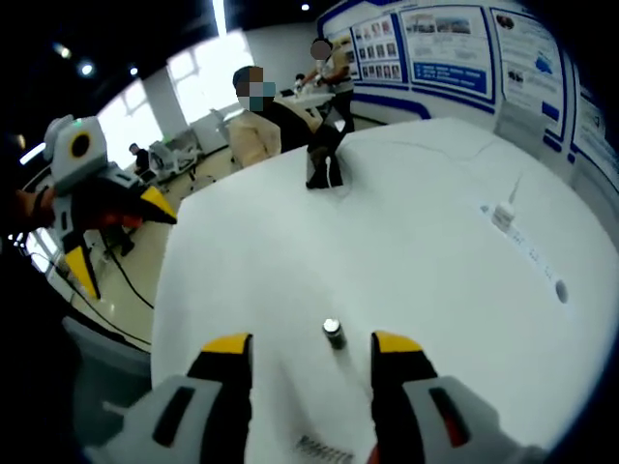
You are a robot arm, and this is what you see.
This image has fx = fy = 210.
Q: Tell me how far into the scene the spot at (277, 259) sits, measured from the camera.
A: 27.9 centimetres
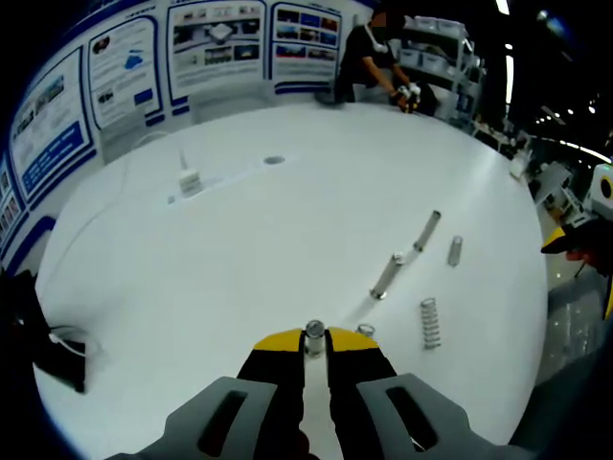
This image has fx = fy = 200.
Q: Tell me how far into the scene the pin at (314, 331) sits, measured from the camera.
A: 10.8 centimetres
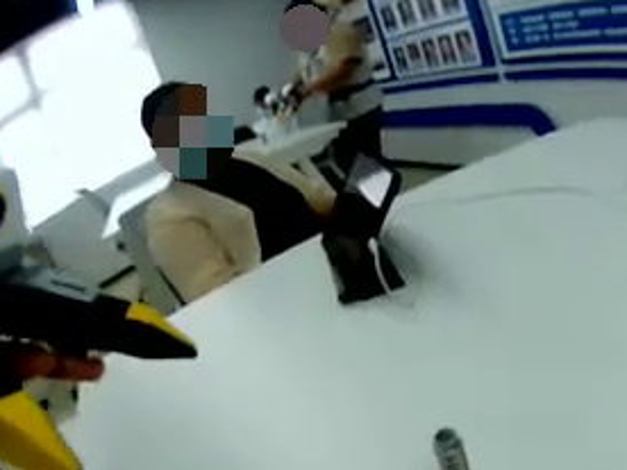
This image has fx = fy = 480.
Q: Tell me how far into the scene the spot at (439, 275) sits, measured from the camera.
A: 49.2 centimetres
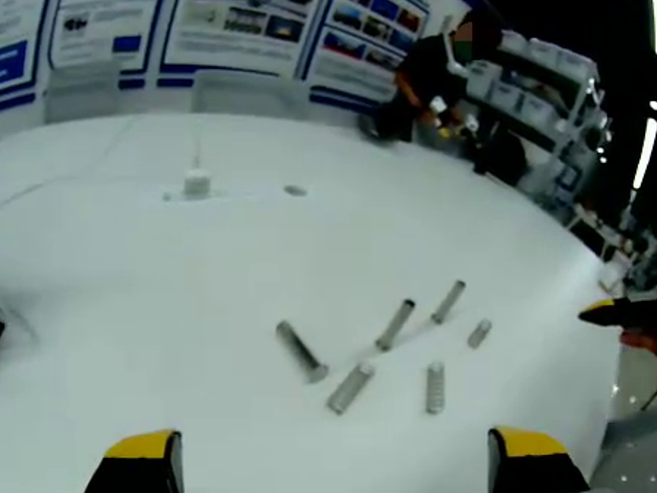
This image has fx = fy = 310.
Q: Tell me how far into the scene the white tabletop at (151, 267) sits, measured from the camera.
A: 27.6 centimetres
